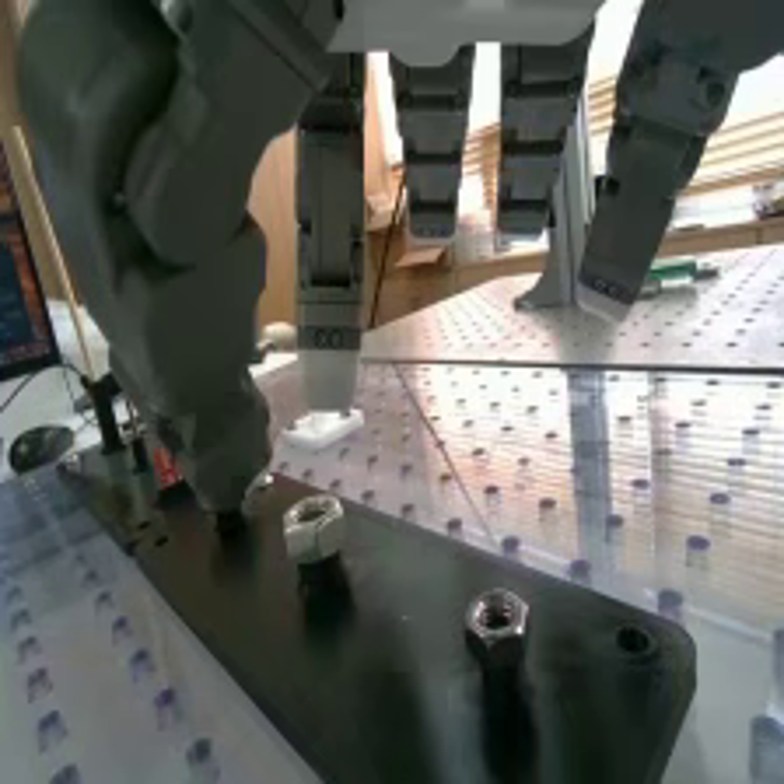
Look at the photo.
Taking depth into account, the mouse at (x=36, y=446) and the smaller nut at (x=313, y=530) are 68 centimeters apart.
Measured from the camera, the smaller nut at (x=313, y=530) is 14 centimeters away.
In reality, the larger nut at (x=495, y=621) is 1 centimeter wide.
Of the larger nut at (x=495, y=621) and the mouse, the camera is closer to the larger nut.
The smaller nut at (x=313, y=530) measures 2 centimeters across.
